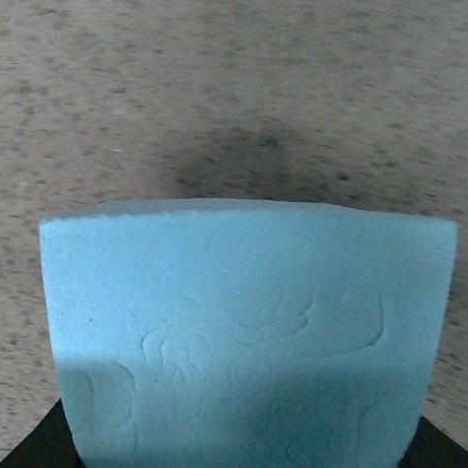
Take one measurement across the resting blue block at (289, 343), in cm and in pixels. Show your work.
Actual size: about 5.7 cm
Edge pixels: (52, 343), (437, 343)
Size in the image = 437 - 52 = 385 px
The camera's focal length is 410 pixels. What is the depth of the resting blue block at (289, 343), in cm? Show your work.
Distance = focal length * actual size / size in the image = 410 * 5.7 / 385 = 6.1 cm
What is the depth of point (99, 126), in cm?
13.9
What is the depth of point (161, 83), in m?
0.134
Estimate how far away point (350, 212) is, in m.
0.056
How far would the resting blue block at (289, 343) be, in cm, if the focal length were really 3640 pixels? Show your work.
Distance = focal length * actual size / size in the image = 3640 * 5.7 / 385 = 53.9 cm
